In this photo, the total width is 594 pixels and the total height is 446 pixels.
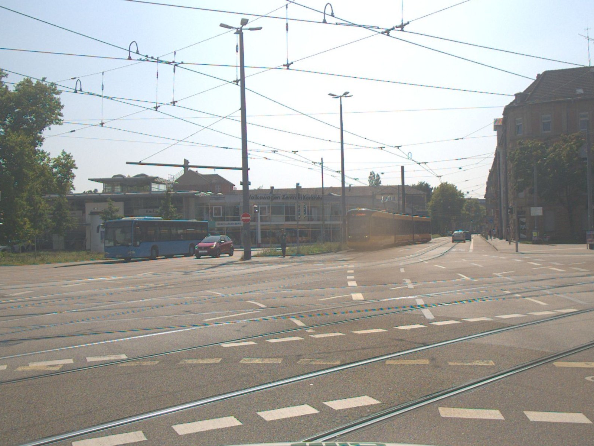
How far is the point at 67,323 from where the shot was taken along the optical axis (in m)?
10.6

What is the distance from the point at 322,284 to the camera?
17552mm

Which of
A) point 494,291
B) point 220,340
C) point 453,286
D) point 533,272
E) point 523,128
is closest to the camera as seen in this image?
point 220,340

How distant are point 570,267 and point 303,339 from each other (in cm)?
1675

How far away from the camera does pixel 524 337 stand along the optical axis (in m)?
8.10

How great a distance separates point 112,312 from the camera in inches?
476

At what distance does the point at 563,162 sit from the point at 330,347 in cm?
5782

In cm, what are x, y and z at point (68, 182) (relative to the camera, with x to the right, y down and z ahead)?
(-2293, -386, 6054)

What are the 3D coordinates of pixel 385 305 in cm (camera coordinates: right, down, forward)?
(177, 158, 1201)

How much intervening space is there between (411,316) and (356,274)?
37.7 ft

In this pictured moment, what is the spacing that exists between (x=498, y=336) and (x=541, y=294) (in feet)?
18.7

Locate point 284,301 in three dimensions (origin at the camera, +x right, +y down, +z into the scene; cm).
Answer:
(-27, 165, 1321)

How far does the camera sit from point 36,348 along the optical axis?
327 inches

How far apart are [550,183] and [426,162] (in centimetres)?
3077

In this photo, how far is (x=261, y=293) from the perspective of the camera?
599 inches

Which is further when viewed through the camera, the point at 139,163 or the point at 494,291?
the point at 139,163

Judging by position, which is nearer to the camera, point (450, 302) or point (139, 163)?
point (450, 302)

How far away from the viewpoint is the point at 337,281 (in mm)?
18356

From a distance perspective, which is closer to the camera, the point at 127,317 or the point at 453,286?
the point at 127,317

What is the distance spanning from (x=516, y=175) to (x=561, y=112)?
13.3 m

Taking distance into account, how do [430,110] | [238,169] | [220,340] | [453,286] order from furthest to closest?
[238,169], [430,110], [453,286], [220,340]

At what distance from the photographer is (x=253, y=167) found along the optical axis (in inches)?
1434

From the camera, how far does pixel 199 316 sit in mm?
11134
